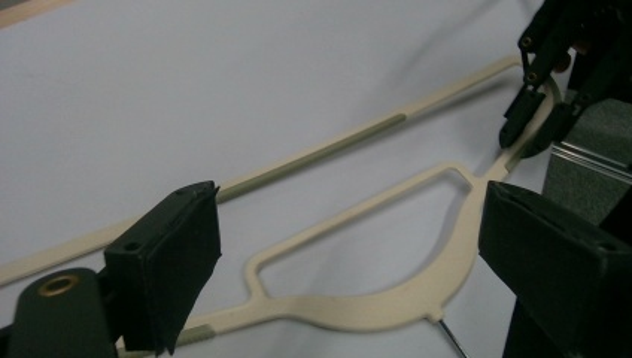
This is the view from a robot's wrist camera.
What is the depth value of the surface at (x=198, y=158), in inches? 8.8 in
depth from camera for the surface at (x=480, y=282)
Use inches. 6.8 in
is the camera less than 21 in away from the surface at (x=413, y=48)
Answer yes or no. yes
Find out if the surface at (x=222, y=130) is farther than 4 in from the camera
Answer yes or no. yes
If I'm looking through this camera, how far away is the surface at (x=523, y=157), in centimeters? 22.4 cm
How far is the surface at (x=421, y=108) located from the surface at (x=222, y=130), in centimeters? 15.8 cm
